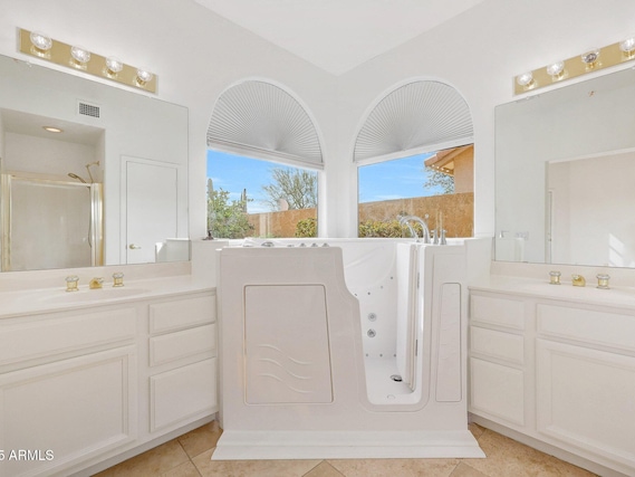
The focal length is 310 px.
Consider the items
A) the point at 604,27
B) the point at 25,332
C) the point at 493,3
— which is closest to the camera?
the point at 25,332

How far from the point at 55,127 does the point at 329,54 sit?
7.33 ft

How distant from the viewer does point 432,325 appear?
1563mm

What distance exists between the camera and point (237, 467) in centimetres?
145

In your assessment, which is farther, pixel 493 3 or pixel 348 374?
pixel 493 3

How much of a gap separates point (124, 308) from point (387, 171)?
8.00 ft

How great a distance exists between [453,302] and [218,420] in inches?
58.7

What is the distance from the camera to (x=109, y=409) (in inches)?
55.8

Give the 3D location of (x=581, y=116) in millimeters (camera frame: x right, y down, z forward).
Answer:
(1583, -726, 1767)

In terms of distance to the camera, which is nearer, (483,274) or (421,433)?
(421,433)

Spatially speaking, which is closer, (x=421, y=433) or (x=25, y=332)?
(x=25, y=332)

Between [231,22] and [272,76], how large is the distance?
49cm

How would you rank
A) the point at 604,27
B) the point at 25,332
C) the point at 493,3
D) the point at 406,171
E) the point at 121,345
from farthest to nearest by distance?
the point at 406,171, the point at 493,3, the point at 604,27, the point at 121,345, the point at 25,332

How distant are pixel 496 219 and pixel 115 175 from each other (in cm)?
249

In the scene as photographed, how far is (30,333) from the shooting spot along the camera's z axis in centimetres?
124

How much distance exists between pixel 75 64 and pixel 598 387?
3.12m

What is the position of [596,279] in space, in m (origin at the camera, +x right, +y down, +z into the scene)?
(1.59, 0.23, 1.68)

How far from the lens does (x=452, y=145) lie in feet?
8.02

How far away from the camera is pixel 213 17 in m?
2.38

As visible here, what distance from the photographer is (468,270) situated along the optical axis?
1.85m

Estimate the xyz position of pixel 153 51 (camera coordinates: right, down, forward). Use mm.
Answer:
(-1084, -1239, 2093)

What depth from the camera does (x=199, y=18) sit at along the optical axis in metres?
2.30

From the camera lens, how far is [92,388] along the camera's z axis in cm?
137
